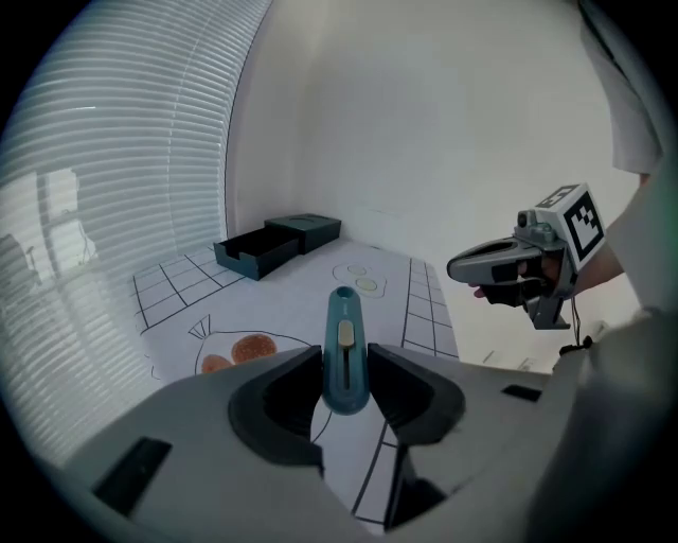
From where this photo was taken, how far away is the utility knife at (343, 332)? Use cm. 10.6 centimetres
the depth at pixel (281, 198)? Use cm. 55.7 centimetres
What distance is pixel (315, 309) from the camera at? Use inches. 9.5 inches
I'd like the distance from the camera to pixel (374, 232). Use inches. 21.7 inches
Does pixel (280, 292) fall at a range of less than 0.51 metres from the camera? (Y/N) Y
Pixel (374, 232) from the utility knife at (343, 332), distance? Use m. 0.492 metres
